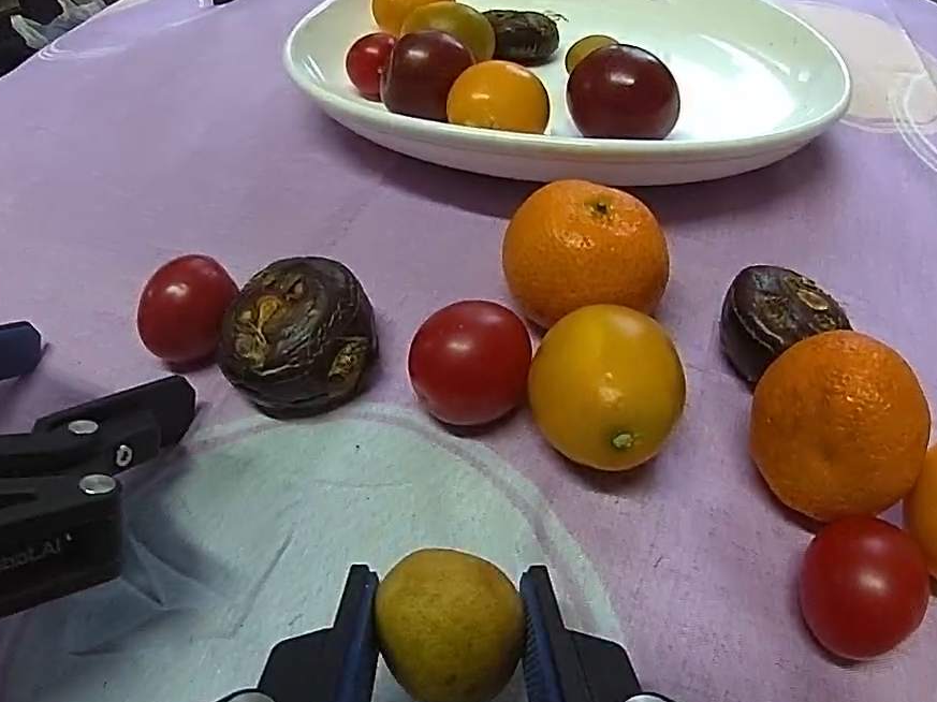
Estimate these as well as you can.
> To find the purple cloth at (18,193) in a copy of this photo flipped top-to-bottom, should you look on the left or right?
left
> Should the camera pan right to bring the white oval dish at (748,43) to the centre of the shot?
yes
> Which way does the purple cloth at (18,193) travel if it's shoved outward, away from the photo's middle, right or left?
left
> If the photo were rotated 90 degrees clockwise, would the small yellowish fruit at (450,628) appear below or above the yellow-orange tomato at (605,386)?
above
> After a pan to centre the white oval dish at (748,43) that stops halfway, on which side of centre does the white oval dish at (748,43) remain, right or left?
right
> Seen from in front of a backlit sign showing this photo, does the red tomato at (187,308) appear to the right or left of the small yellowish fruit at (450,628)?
left
